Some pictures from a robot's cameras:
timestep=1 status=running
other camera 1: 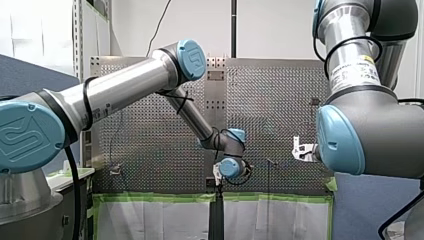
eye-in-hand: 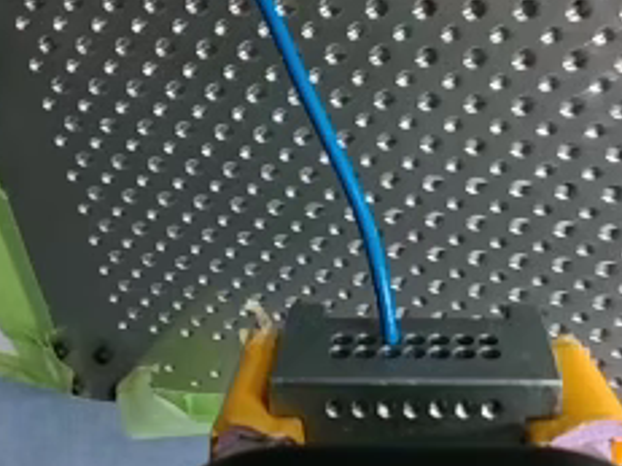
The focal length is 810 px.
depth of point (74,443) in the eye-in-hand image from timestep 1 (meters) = 0.615
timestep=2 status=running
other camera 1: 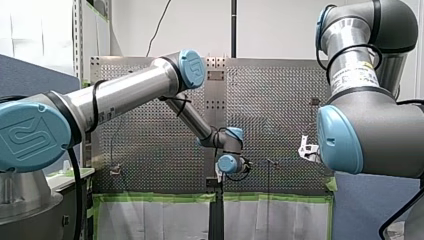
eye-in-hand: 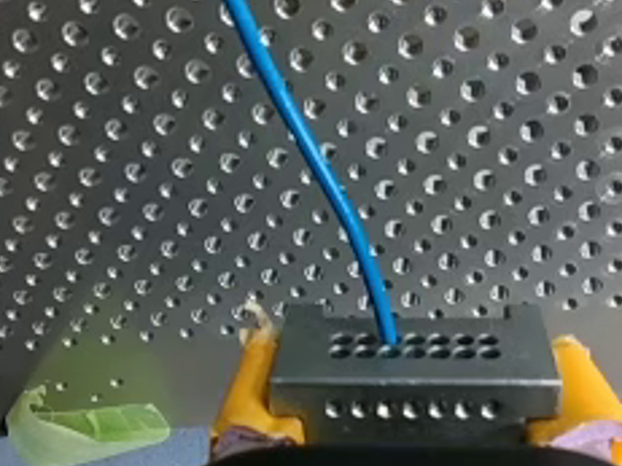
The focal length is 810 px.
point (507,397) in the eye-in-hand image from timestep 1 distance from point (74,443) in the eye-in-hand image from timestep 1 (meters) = 0.545
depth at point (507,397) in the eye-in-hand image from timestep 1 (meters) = 0.125
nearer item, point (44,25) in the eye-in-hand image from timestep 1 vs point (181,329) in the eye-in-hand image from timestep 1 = point (44,25) in the eye-in-hand image from timestep 1
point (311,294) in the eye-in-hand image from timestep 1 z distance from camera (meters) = 0.429
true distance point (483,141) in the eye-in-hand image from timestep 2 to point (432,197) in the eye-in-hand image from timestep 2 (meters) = 0.033
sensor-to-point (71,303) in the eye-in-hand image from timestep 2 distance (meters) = 0.394
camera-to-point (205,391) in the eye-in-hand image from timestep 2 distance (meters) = 0.420
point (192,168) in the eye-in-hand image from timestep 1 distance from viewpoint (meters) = 0.409
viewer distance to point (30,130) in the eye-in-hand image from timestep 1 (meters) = 0.427
